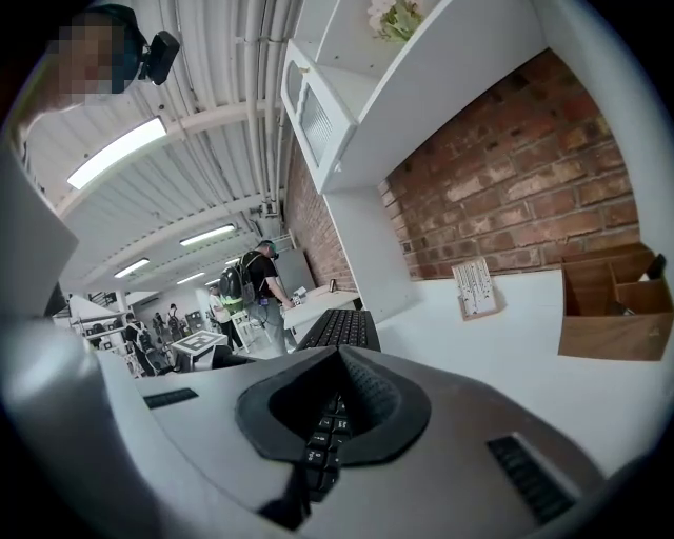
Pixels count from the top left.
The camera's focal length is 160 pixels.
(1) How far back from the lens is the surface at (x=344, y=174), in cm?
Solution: 45.8cm
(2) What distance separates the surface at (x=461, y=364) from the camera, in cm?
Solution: 23.0cm
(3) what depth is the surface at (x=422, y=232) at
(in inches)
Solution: 23.0in
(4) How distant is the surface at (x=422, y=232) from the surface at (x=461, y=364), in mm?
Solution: 492mm
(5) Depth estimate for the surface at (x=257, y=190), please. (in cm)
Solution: 276.3cm
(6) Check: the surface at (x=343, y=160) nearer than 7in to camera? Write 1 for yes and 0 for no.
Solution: 0
